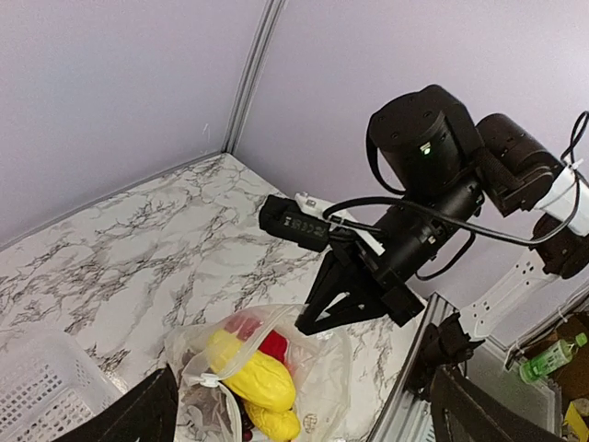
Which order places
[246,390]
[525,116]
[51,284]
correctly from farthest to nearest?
1. [525,116]
2. [51,284]
3. [246,390]

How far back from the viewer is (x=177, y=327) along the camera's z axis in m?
0.469

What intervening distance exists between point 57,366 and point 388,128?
1.530 feet

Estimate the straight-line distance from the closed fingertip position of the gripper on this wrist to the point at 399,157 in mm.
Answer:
159

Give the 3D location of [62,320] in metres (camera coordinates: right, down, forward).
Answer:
(-0.384, 0.151, 0.385)

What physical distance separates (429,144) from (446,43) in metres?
0.507

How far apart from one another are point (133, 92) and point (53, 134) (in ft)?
0.603

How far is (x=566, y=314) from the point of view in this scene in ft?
1.804

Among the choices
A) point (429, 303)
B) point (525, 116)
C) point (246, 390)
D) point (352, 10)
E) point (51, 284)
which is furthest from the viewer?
point (429, 303)

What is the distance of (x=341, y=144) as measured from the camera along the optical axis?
2.416 feet

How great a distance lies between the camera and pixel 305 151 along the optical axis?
2.622ft

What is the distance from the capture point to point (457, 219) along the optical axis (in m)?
0.226

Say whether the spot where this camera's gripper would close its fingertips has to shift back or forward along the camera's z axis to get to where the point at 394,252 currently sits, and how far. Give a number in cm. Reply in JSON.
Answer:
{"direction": "forward", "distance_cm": 14.6}

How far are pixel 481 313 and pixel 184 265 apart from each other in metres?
0.548

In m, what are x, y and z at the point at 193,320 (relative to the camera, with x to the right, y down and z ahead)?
(-0.180, 0.158, 0.490)

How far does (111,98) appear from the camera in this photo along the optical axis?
49.1 centimetres

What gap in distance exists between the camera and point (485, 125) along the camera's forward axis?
241 mm

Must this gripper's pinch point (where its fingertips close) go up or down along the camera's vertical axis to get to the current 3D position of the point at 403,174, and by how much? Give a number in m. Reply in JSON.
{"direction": "up", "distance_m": 0.091}

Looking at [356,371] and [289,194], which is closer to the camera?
[356,371]

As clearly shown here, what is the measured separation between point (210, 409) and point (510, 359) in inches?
30.18

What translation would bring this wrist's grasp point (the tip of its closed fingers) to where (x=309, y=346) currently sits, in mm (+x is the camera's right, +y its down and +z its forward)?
(12, 106, 303)

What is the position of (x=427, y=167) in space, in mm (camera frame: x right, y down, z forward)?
(87, -41, 199)

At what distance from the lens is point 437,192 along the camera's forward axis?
8.65 inches

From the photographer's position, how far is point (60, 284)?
425mm

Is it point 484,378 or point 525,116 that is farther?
point 484,378

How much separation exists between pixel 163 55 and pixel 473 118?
2.133ft

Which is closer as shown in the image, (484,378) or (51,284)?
(51,284)
